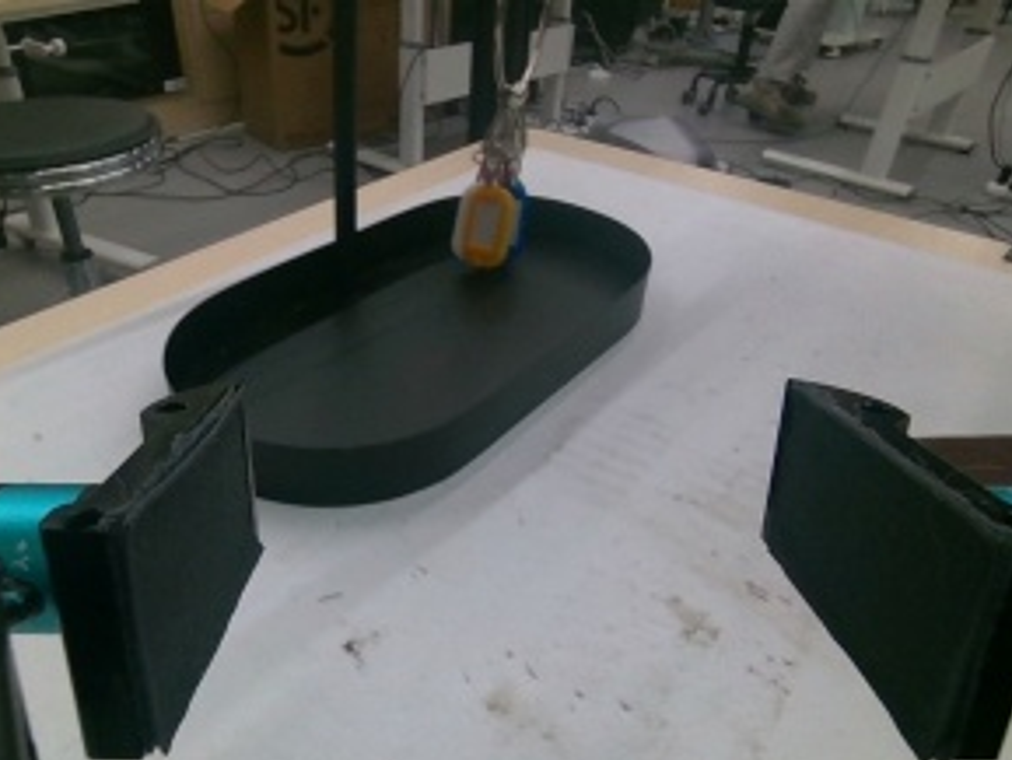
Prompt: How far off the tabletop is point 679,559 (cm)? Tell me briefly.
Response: It's 0.0 centimeters up.

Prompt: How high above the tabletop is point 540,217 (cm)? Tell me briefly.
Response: It's 2.3 centimeters up.

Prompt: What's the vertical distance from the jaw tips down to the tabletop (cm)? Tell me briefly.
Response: The tips are 13.5 centimeters up.

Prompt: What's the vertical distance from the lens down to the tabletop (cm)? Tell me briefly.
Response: The camera is at 20.8 centimeters.

